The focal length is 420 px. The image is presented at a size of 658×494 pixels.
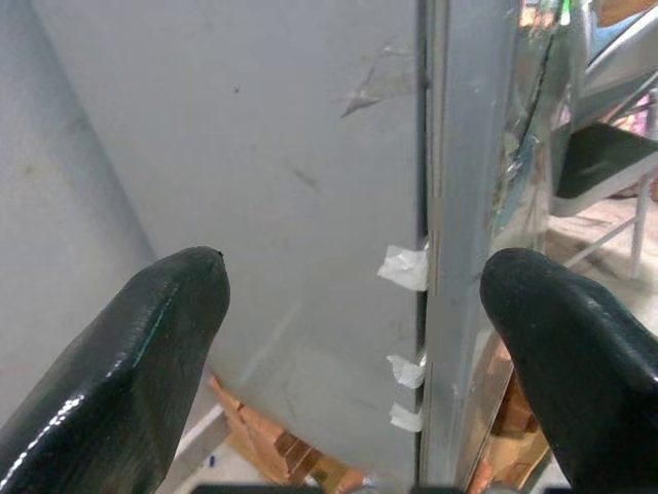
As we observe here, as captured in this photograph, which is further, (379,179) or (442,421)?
(442,421)

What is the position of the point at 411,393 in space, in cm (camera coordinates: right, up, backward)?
(7.5, -13.9, -39.9)

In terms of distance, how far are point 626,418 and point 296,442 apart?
73.8 centimetres

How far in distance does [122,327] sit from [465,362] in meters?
0.319

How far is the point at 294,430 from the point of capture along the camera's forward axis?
67.2 cm

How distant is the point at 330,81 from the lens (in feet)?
0.811

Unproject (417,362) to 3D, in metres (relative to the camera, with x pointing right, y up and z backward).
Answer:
(0.075, -0.101, -0.367)

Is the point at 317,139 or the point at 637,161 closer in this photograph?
the point at 317,139

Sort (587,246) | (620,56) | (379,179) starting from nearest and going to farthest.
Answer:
1. (379,179)
2. (620,56)
3. (587,246)

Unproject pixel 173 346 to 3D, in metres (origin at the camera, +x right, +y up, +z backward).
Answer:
(-0.027, -0.017, -0.071)

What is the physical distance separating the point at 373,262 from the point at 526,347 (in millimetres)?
235

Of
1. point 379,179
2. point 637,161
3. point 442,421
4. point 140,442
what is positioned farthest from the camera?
point 637,161

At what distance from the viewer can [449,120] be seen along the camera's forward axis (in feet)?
0.724

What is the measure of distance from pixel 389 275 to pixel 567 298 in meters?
0.244

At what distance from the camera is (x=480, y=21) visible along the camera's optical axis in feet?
0.618

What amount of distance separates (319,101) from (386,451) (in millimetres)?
427

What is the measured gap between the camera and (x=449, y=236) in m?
0.268

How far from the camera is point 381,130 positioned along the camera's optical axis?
246 millimetres

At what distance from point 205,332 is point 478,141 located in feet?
0.604

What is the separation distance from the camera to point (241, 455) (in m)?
0.899

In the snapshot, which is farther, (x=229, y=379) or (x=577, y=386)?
(x=229, y=379)

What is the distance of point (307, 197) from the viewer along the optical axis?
323 mm

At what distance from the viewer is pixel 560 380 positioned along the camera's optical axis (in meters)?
0.074
